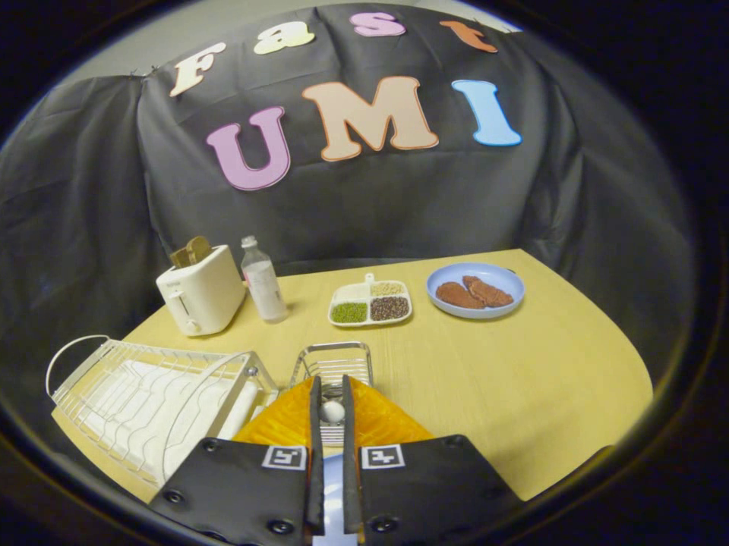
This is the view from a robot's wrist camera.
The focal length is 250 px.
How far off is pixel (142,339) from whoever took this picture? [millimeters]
462 mm
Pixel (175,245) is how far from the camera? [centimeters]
81.0 cm
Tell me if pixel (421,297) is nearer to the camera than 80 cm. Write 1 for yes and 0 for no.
1
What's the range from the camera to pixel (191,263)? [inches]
18.0 in
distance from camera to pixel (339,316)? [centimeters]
46.4 cm
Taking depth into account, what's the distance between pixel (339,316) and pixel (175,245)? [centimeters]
84.2 cm
